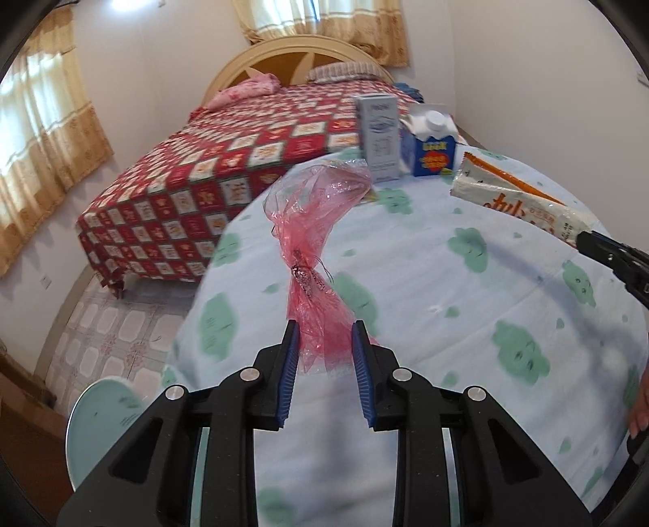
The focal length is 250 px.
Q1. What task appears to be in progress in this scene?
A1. The gripper appears to be reaching for or handling the pink plastic bag above the table.

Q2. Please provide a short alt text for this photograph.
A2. A black gripper faces a cloth-covered table holding several packaged items, with a bed in the background.

Q3. Camera distance of the red patterned cover at pixel (227, 162)?
A3. about 57.5cm

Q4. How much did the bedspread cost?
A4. The price of the bedspread cannot be determined from the photograph.

